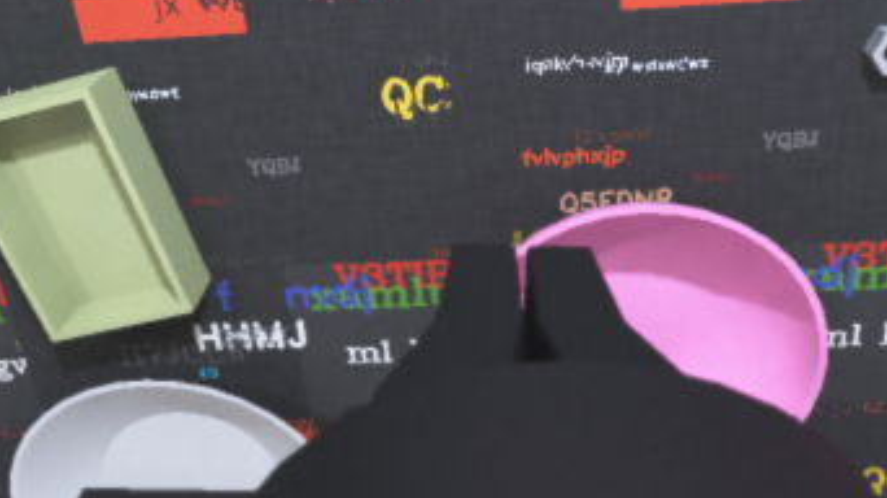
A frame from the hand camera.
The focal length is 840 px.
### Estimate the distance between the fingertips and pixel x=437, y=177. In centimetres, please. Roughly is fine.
Estimated at 21 cm.

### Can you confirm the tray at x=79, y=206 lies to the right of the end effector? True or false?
False

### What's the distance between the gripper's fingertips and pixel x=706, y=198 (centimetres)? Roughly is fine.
approx 23 cm

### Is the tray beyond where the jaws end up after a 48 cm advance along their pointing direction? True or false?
False

